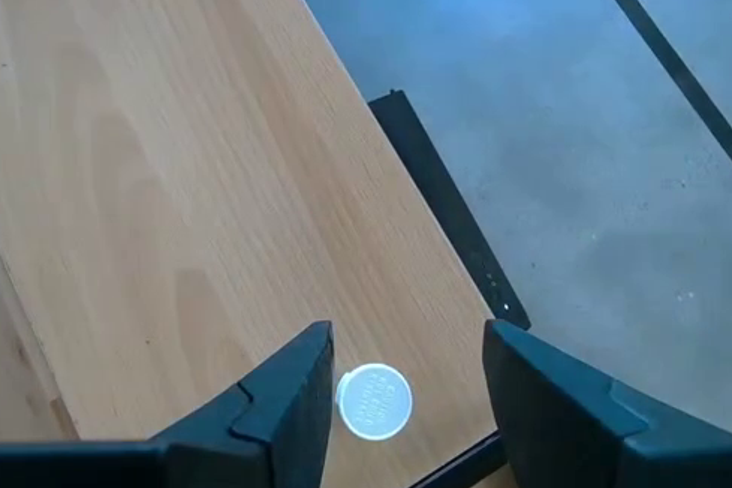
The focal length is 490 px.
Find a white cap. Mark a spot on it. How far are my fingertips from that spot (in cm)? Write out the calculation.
Where the fingertips would meet: pixel (418, 338), depth ≈ 10.9 cm
White cap: pixel (371, 395), depth ≈ 17.1 cm
Forward = object depth - fingertip depth = 17.1 - 10.9 = 6.2 cm
Right of the fingertips ≈ -1.0 cm
Down from the fingertips ≈ 3.1 cm
Distance = sqrt(forward^2 + right^2 + down^2) = sqrt(6.2^2 + (-1.0)^2 + 3.1^2) = 7.0 cm
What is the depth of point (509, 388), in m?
0.09
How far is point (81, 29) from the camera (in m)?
0.26
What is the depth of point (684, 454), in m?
0.05
